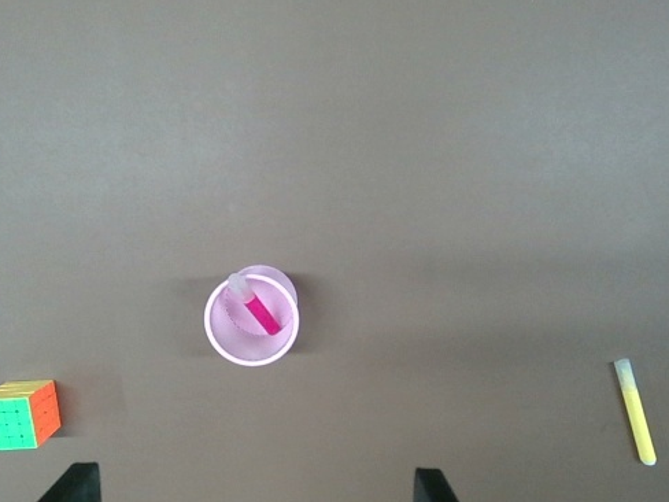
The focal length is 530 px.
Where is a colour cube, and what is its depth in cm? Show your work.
Pixel: (19, 417)
Endpoints: (15, 381), (22, 449)
Apparent size = √((22 − 15)² + (449 − 381)²) = 68 px
Real size ≈ 8.0 cm
Depth = focal length × real size / apparent size = 530 × 8.0 / 68 = 62.4 cm
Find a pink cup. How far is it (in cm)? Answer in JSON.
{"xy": [236, 333], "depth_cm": 57.7}
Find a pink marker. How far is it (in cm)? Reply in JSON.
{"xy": [239, 285], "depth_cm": 49.2}
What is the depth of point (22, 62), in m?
0.56
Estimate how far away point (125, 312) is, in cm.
61.0
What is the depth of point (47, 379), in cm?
62.9
